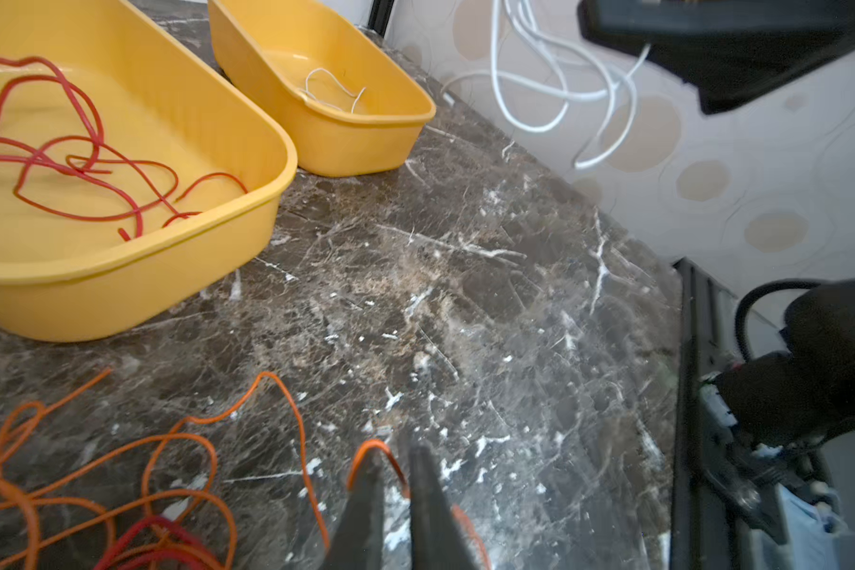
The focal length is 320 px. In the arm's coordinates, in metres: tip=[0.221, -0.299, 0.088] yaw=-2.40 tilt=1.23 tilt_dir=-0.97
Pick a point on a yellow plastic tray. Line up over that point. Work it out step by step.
Yellow plastic tray: pixel (49, 274)
Going straight down, the gripper lands at: (328, 517)
Error right in the image ≈ -0.115 m
Error up in the image ≈ 0.048 m
Image right, in the arm's axes = (cos(yaw), sin(yaw)) = (cos(-2.40), sin(-2.40)) = (-0.737, -0.675)
Image up, in the arm's axes = (-sin(yaw), cos(yaw)) = (0.675, -0.737)
Move = error right * image right + error up * image up = -0.115 * (-0.737, -0.675) + 0.048 * (0.675, -0.737) = (0.117, 0.042) m
New position = tip + move = (0.221, -0.299) + (0.117, 0.042) = (0.338, -0.257) m
Distance to move = sqrt(0.117^2 + 0.042^2) = 0.124 m
Already lined up (within 0.02 m)? 0.124 >= 0.02, so no
